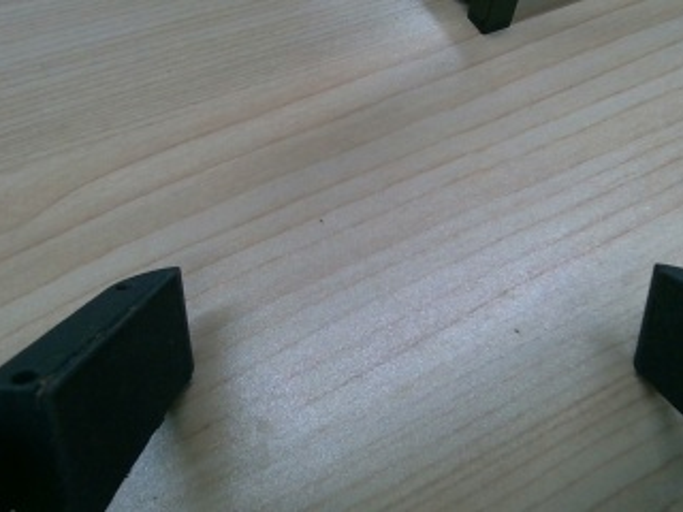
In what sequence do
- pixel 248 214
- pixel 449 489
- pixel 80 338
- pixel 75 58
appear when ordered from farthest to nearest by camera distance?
1. pixel 75 58
2. pixel 248 214
3. pixel 449 489
4. pixel 80 338

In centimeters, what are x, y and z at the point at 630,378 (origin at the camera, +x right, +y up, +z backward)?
(7.7, -3.3, -11.9)

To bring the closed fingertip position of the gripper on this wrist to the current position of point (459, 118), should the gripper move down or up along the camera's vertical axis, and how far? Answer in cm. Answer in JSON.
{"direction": "up", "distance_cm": 5.5}

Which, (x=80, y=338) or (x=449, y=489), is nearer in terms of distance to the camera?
(x=80, y=338)

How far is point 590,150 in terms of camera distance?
14.9cm

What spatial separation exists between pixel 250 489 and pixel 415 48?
6.08 inches

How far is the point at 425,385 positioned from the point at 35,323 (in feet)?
0.35

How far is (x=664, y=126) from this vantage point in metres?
0.15

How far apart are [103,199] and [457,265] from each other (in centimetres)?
11.1

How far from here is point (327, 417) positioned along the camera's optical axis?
11.8cm

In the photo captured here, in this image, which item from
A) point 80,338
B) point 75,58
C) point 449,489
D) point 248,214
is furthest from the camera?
point 75,58

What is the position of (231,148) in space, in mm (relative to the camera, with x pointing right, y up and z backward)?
(-36, 35, -154)

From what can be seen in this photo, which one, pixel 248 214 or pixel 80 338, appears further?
pixel 248 214

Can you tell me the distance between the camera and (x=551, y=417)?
0.12 metres

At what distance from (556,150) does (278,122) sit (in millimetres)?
93

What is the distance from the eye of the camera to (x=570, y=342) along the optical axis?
12.3 centimetres

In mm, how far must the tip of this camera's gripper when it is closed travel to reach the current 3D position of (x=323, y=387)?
34

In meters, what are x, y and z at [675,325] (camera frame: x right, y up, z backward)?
(0.063, -0.013, -0.084)

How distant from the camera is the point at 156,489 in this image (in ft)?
0.33

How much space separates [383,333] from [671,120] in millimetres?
126

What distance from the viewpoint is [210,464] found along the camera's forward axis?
0.375 ft

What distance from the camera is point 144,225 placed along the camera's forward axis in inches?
5.64

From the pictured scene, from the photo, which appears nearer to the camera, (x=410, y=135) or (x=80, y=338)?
(x=80, y=338)

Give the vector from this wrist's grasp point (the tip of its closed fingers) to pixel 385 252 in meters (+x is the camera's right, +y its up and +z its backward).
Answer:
(-0.002, 0.008, -0.023)

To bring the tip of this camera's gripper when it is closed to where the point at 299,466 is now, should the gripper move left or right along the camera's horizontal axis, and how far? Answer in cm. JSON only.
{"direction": "left", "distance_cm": 2.5}

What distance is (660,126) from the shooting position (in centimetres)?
15.2
